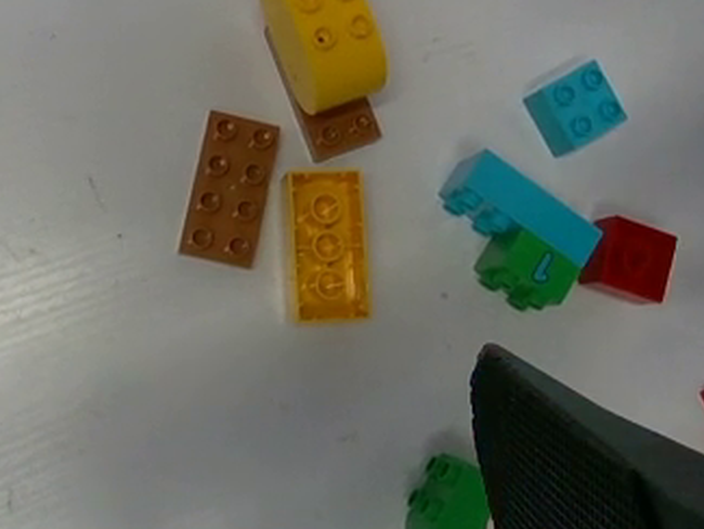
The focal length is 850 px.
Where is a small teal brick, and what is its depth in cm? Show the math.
Pixel: (575, 109)
Edge pixels: (540, 128), (611, 90)
Size in pixels = √((611 - 540)² + (128 - 90)²) = 81 px
Actual size ≈ 3.6 cm
Distance = focal length × actual size / size in pixels = 850 × 3.6 / 81 = 37.8 cm
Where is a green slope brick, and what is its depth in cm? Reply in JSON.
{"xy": [445, 525], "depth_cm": 34.1}
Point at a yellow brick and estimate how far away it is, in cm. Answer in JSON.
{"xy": [326, 33], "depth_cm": 33.4}
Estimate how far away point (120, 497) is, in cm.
35.2
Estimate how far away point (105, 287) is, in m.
0.359
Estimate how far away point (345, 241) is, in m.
0.365
